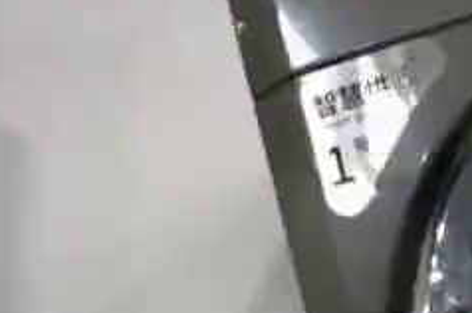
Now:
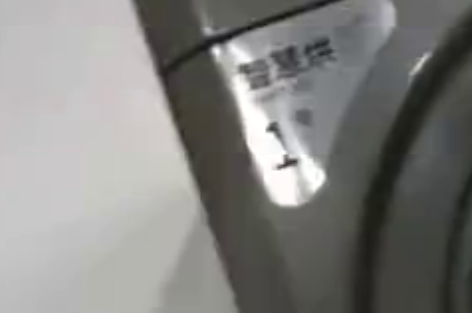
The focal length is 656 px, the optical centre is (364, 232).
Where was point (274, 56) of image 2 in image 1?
[341, 90]
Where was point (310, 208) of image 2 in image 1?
[361, 219]
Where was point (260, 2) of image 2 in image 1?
[333, 45]
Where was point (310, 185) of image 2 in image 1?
[362, 199]
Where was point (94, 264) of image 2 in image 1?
[220, 229]
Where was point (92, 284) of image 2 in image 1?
[218, 246]
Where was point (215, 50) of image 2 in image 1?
[295, 83]
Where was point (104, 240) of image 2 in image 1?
[230, 209]
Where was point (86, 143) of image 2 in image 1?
[220, 122]
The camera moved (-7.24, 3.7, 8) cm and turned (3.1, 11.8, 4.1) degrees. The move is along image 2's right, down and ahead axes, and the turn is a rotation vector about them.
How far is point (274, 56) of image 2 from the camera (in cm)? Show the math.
Match in image 1: (341, 90)
Lens distortion: small
Without the rotation = (341, 90) rotated by (-3.1, -11.8, -4.1) degrees = (195, 130)
Shift in x = 195 - 274 = -79 px
Pixels from centre = 195 - 364 = -169 px
Depth = (focal length * move right - pixels from centre * move ahead) / shift = (656 * (-7.24) - (-169) * 8) / (-79) = (-4749.44 - (-1352)) / (-79) = -3397.44 / (-79) = 43.0 cm
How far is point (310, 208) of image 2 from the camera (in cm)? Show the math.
Match in image 1: (361, 219)
Lens distortion: small
Without the rotation = (361, 219) rotated by (-3.1, -11.8, -4.1) degrees = (224, 260)
Shift in x = 224 - 310 = -86 px
Pixels from centre = 224 - 364 = -140 px
Depth = (focal length * move right - pixels from centre * move ahead) / shift = (656 * (-7.24) - (-140) * 8) / (-86) = (-4749.44 - (-1120)) / (-86) = -3629.44 / (-86) = 42.2 cm
